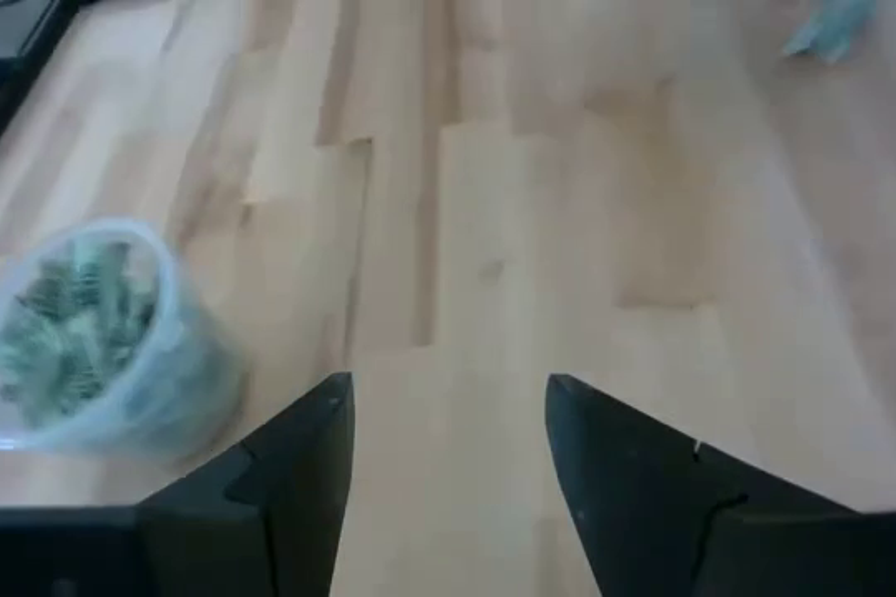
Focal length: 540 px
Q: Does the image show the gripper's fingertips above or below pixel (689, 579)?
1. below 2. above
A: 2. above
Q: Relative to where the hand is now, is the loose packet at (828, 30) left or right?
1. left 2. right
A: 2. right
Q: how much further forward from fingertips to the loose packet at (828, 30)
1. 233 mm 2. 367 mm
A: 1. 233 mm
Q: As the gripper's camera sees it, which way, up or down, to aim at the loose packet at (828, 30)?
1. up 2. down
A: 1. up
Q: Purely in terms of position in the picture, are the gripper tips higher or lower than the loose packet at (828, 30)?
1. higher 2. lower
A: 2. lower
